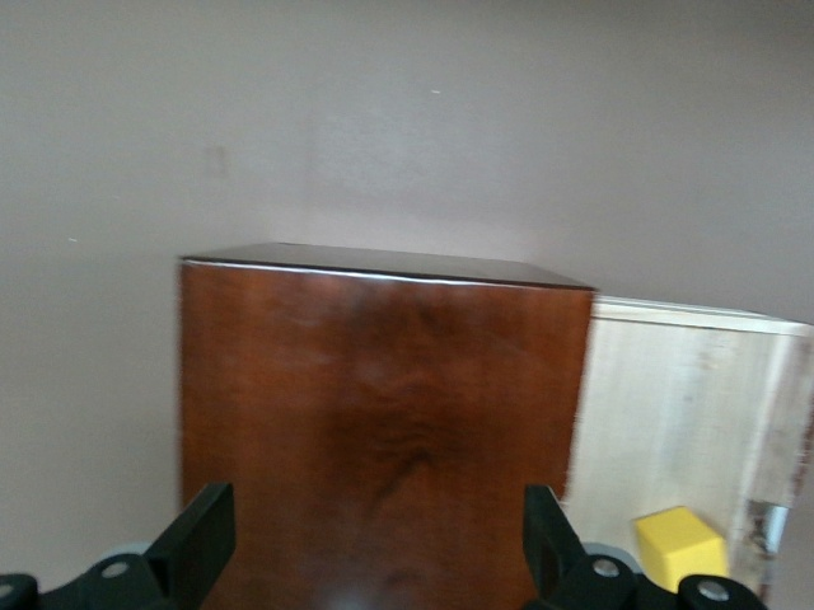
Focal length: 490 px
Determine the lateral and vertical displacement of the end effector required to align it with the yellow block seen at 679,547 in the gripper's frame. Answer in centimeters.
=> 23.4 cm to the right, 15.6 cm down
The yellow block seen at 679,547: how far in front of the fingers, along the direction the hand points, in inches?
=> 9.1 in
